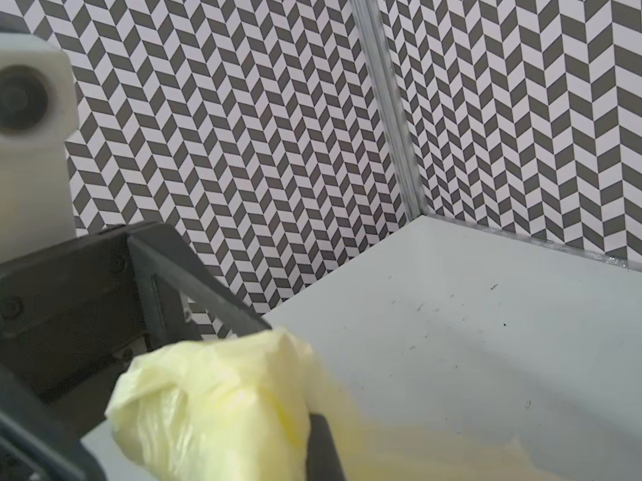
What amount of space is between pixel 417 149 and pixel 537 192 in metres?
0.23

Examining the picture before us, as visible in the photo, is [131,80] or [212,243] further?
[212,243]

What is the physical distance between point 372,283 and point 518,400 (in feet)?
0.91

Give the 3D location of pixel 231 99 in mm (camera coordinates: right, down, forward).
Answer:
(-142, -213, 630)

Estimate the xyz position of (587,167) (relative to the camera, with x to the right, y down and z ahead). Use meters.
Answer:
(0.321, -0.086, 0.522)

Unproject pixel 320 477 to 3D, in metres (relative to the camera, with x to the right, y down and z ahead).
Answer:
(-0.001, 0.038, 0.073)

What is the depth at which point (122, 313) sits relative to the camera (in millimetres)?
169

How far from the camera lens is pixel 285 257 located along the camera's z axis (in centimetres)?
73.9

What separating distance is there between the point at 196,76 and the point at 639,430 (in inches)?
24.38

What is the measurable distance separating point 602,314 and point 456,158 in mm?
328

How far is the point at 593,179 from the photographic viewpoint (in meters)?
0.53

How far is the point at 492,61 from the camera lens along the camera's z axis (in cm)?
55.1

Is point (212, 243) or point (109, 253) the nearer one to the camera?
point (109, 253)

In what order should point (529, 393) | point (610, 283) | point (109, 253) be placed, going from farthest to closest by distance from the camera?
point (610, 283) → point (529, 393) → point (109, 253)

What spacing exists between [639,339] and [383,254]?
35.3 cm

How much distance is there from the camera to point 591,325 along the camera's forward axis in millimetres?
437

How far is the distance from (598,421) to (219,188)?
53.2 centimetres

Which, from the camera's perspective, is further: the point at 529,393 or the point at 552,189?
the point at 552,189

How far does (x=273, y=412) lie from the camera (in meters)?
0.08

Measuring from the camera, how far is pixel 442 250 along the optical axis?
0.65 meters

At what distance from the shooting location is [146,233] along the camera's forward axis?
0.17 metres

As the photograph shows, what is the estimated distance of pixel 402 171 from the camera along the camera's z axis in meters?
0.80

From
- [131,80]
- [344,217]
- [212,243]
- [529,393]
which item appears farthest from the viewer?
[344,217]
